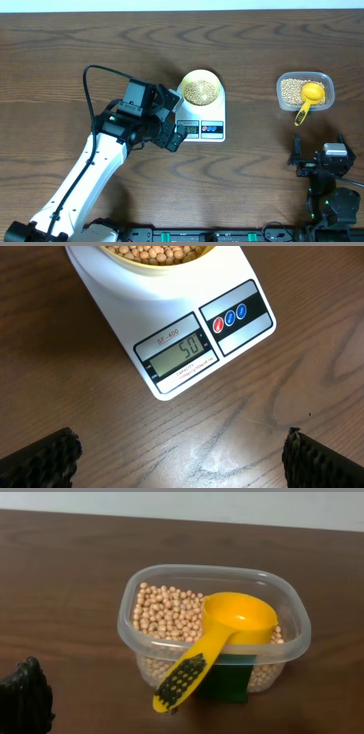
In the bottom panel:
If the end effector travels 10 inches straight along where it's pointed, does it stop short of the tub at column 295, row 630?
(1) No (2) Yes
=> (1) No
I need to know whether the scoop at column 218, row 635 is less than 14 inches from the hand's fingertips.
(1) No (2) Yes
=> (2) Yes
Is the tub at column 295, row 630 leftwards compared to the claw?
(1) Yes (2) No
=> (2) No
